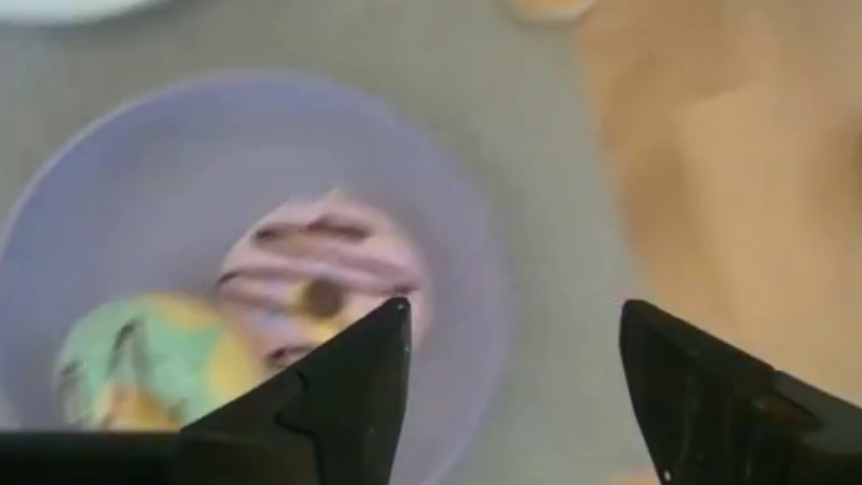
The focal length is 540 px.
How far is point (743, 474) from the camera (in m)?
0.068
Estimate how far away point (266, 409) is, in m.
0.063
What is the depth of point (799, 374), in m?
0.289
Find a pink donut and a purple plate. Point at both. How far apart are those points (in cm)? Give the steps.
Pink donut: at (326, 258), depth: about 21.8 cm
Purple plate: at (137, 208), depth: about 22.8 cm
Offset in the image plane: about 8.6 cm
Depth offset = 22.8 - 21.8 = 1.0 cm
Total distance = sqrt(offset in the image plane^2 + depth offset^2) = sqrt(8.6^2 + 1.0^2) = 8.7 cm
